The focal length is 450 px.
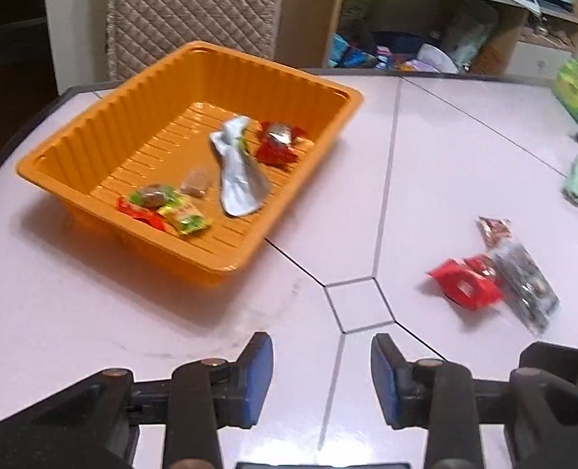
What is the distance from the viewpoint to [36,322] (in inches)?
11.80

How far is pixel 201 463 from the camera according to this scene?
0.209 ft

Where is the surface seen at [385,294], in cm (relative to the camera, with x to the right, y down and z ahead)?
(7.8, 4.9, 35.9)

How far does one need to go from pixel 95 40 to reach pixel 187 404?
142.4cm

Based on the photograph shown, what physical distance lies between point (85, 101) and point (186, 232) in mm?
272

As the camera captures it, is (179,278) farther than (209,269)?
Yes

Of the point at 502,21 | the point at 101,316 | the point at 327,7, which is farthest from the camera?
the point at 502,21

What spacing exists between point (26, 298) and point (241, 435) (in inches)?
7.87

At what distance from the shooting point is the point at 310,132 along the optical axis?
1.561 ft

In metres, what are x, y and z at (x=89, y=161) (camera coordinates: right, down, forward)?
(-0.184, -0.066, 0.380)

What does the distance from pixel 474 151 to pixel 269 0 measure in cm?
75.9

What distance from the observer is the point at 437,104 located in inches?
23.20

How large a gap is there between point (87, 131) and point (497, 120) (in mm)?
539

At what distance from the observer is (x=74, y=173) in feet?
1.20

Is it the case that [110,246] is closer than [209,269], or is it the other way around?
[209,269]

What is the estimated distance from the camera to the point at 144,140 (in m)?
0.44

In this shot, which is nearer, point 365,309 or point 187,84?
point 365,309

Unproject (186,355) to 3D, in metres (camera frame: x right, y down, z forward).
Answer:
(-0.073, 0.085, 0.302)

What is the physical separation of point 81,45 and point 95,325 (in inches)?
48.23

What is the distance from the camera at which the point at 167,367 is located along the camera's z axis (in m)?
0.29

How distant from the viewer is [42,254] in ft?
1.12

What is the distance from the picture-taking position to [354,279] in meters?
0.37

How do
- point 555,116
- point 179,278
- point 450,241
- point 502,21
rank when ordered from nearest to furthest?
1. point 179,278
2. point 450,241
3. point 555,116
4. point 502,21
